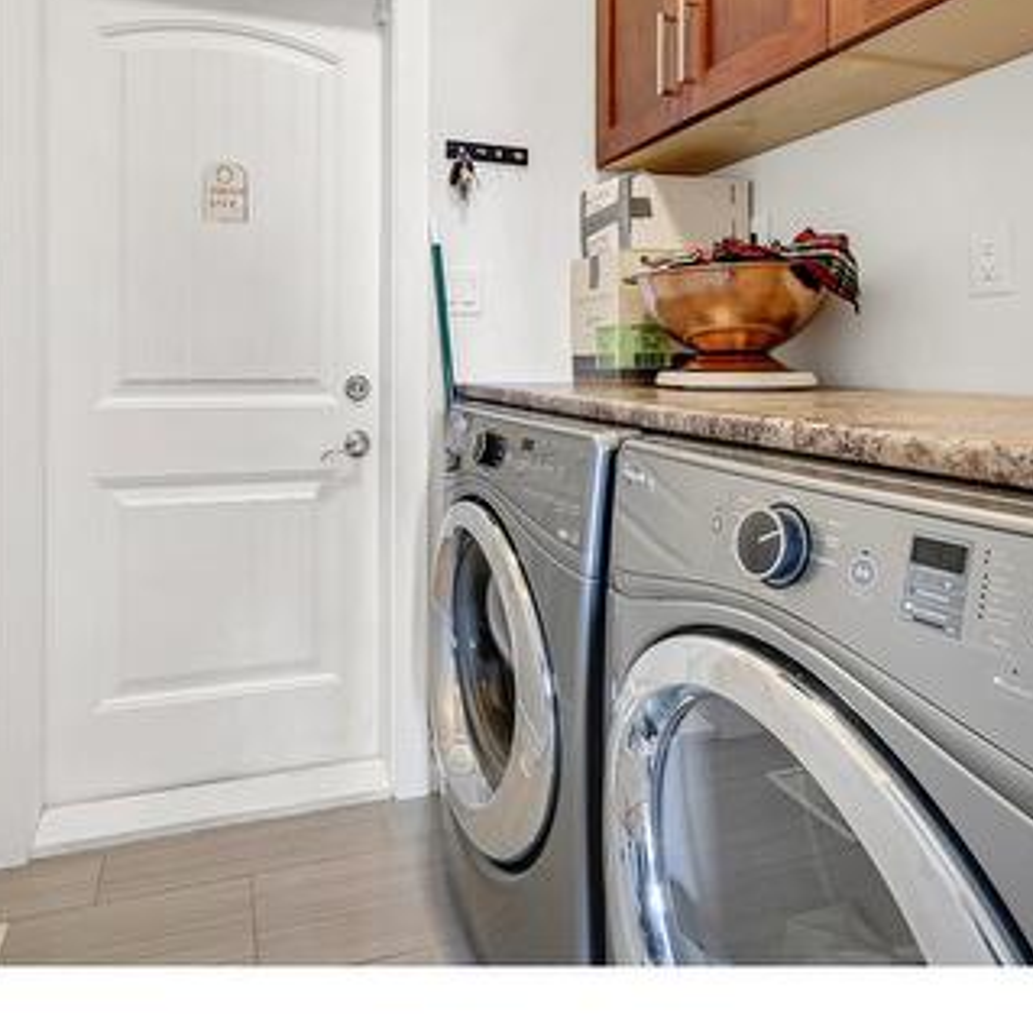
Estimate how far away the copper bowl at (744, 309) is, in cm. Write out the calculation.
Edge pixels: (647, 309), (828, 300)
Actual span ≈ 31.6 cm
Span in pixels = √((828 − 647)² + (309 − 300)²) = 181 px
Focal length ≈ 780 px
Distance from the camera = focal length × actual span / span in pixels = 780 × 31.6 / 181 = 136.2 cm
